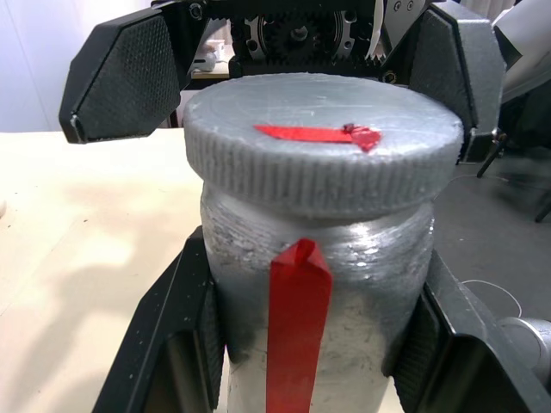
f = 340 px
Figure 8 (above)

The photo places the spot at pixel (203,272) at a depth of seven centimetres.
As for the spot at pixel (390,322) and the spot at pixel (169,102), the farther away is the spot at pixel (169,102).
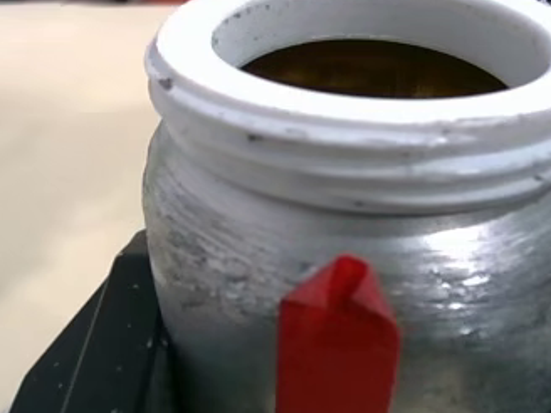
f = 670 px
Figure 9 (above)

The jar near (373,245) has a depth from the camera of five centimetres.
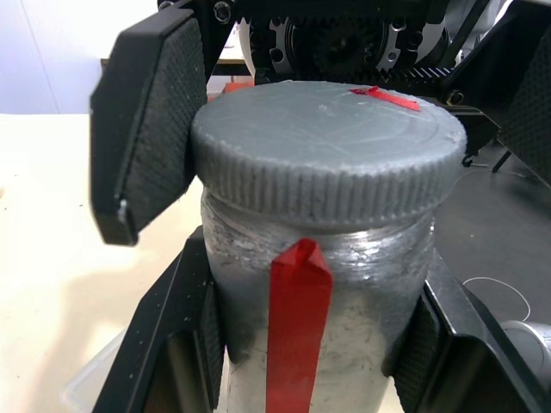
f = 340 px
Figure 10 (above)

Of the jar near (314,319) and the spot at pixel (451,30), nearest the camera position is the jar near (314,319).
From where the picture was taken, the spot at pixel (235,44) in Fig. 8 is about thirteen centimetres away.
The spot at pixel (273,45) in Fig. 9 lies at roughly seven centimetres from the camera.
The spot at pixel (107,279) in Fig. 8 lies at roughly thirty-two centimetres from the camera.
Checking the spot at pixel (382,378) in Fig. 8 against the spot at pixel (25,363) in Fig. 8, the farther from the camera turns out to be the spot at pixel (25,363) in Fig. 8.
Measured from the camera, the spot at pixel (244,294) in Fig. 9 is six centimetres away.
